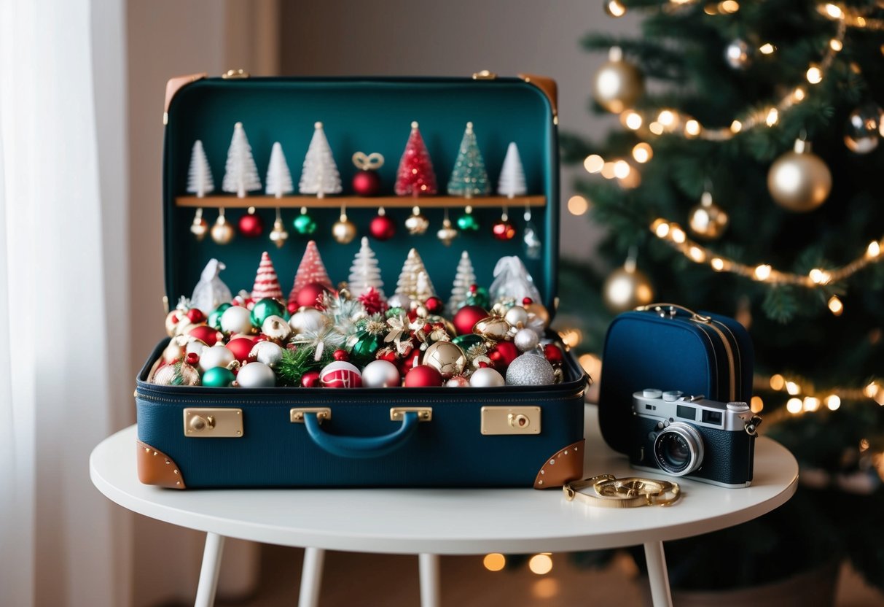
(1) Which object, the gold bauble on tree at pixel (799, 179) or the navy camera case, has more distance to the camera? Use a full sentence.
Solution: Of the pair the gold bauble on tree at pixel (799, 179) and the navy camera case, the one farther out is the gold bauble on tree.
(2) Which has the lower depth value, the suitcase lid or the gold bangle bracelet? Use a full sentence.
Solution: The nearer to the camera, of the suitcase lid and the gold bangle bracelet, is the gold bangle bracelet.
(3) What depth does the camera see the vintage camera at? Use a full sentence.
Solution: Along the camera's viewing axis, the vintage camera is 4.1 feet out.
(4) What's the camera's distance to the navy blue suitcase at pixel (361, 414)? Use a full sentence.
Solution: The distance from the camera to the navy blue suitcase at pixel (361, 414) comes out to 4.0 feet.
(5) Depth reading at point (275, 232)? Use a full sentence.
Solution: The distance from the camera to point (275, 232) is 5.2 feet.
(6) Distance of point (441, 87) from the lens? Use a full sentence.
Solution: In camera coordinates, point (441, 87) has a depth of 5.1 feet.
